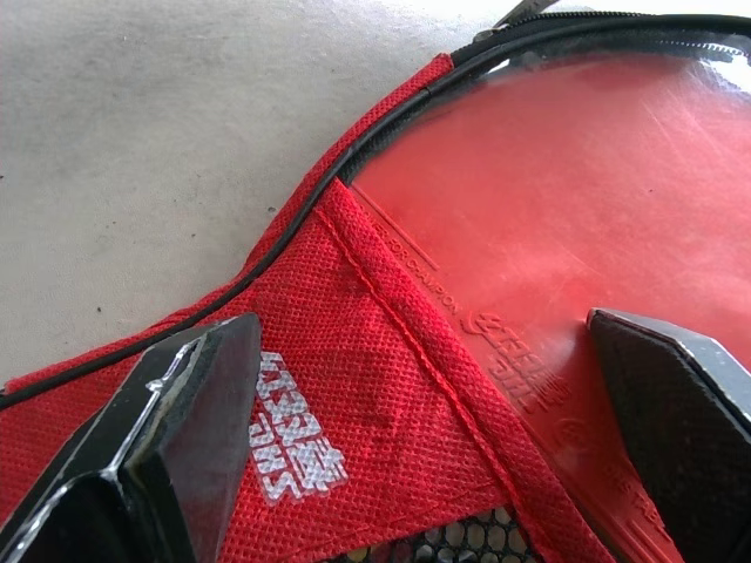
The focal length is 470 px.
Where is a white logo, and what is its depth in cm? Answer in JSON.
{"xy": [288, 440], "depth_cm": 9.0}
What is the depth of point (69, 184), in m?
0.133
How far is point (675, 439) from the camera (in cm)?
6.9
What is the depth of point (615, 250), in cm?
11.0
